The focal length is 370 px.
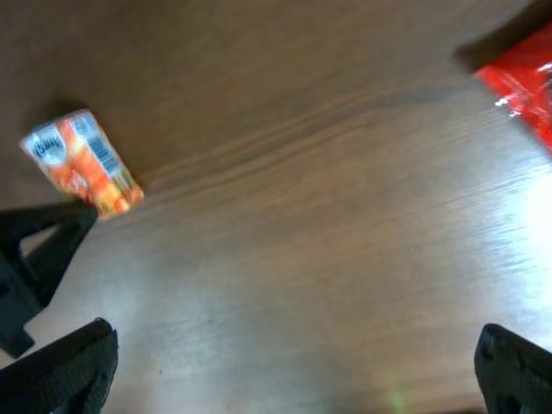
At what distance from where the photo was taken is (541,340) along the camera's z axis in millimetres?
301

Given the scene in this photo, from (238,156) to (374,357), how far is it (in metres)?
0.221

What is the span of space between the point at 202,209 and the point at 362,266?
0.447ft

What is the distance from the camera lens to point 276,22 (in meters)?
0.231

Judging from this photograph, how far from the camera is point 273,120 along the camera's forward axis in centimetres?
25.9

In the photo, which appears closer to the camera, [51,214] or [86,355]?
[86,355]

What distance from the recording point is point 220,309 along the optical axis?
0.347 m

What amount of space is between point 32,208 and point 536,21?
34.0 cm

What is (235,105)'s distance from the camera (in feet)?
0.850

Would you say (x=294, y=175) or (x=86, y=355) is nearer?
(x=86, y=355)

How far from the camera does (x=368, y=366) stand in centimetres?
34.7

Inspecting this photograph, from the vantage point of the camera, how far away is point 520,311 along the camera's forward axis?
0.292 m

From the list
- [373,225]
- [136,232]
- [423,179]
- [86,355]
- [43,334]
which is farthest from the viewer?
[43,334]

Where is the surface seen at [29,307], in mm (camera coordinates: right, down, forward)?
(-159, 65, 247)

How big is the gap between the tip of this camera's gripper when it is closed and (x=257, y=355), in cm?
29.4

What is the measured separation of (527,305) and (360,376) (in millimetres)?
161

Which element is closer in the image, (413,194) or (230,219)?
(413,194)

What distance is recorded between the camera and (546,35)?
0.636 ft

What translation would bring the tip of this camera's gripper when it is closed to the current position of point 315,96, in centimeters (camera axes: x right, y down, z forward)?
(2.2, -10.8, 15.2)

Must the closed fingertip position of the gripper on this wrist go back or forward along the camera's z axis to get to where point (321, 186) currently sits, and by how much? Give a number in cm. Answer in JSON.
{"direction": "forward", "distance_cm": 18.0}

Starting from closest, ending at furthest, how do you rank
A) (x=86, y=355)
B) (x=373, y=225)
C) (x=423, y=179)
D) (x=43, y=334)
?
(x=86, y=355) < (x=423, y=179) < (x=373, y=225) < (x=43, y=334)

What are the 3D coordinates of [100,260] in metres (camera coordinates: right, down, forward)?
(-0.159, 0.049, 0.346)

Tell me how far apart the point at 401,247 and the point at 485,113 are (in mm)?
113

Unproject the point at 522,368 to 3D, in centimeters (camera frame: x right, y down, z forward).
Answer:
(5.1, 3.3, 7.3)

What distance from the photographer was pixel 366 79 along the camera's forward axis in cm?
23.6

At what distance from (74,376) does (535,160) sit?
275 mm

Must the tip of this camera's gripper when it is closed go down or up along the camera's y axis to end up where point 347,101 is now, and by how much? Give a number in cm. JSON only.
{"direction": "up", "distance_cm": 10.4}
